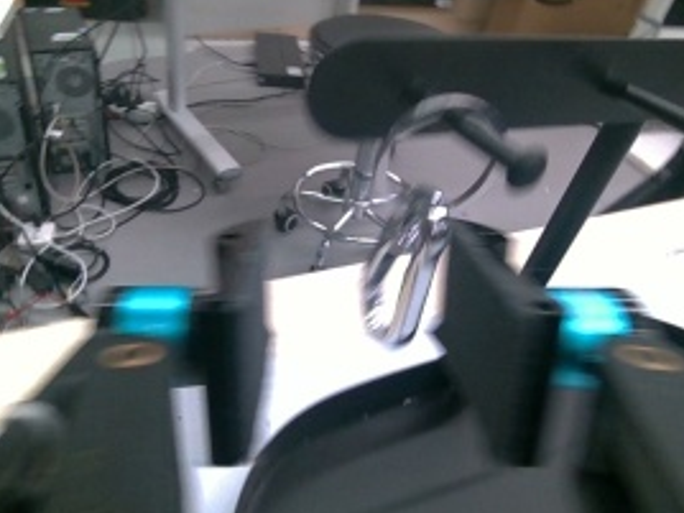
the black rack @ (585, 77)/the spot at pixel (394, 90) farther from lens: the black rack @ (585, 77)
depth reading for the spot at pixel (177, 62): 153.7 cm
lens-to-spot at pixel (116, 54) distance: 201.8 cm
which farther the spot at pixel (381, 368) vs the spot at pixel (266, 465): the spot at pixel (381, 368)
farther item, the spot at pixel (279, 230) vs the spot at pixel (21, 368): the spot at pixel (279, 230)
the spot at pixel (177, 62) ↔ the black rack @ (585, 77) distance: 156.3 cm
